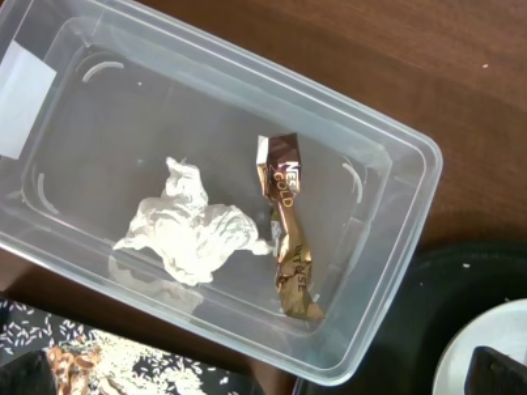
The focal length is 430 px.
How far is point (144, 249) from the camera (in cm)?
37.3
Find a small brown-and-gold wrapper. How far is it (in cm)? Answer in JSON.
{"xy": [279, 156], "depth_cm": 34.7}
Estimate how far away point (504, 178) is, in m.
0.399
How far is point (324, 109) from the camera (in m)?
0.313
